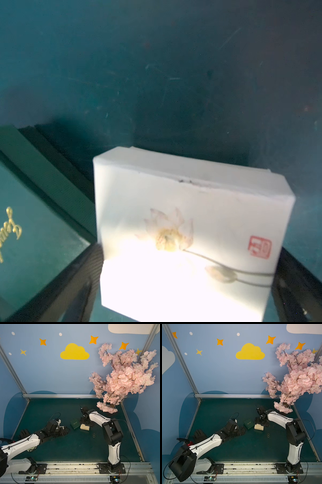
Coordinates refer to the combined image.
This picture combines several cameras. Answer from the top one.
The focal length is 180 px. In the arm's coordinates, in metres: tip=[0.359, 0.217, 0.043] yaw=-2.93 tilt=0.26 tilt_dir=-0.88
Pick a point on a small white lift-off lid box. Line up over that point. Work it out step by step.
Small white lift-off lid box: at (189, 223)
Where the gripper would land: (180, 258)
Gap right in the picture ≈ 0.004 m
Gap up in the picture ≈ 0.026 m
Picture right, in the arm's axes = (cos(yaw), sin(yaw)) = (cos(-2.93), sin(-2.93)) = (-0.978, -0.210)
Picture up, in the arm's axes = (-sin(yaw), cos(yaw)) = (0.210, -0.978)
Move = gap right × picture right + gap up × picture up = 0.004 × (-0.978, -0.210) + 0.026 × (0.210, -0.978) = (0.002, -0.026) m
Goal = tip + move = (0.359, 0.217) + (0.002, -0.026) = (0.361, 0.191) m
Distance to move = √(0.002² + (-0.026)²) = 0.026 m
Lined up already (within 0.02 m)? 0.026 ≥ 0.02, so no
